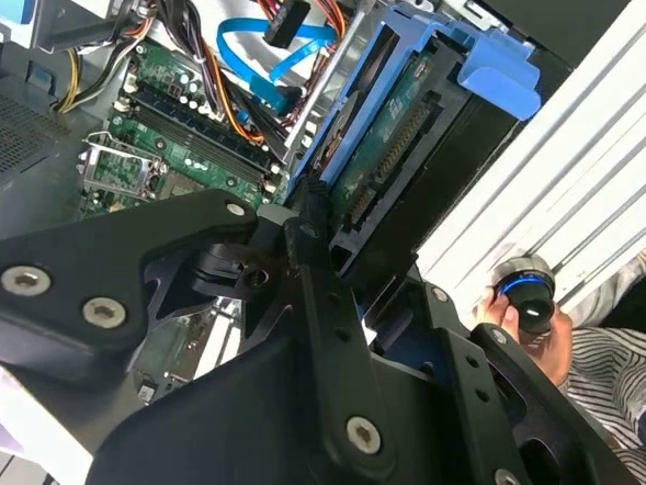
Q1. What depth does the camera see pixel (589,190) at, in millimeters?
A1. 433 millimeters.

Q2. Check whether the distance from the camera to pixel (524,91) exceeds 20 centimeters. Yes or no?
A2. No.

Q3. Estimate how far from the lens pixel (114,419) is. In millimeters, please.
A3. 63 millimeters.

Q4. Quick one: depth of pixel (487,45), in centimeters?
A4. 10.0 centimeters.

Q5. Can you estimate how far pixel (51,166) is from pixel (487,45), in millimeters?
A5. 363 millimeters.

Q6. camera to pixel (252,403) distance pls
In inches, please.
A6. 2.7 inches.

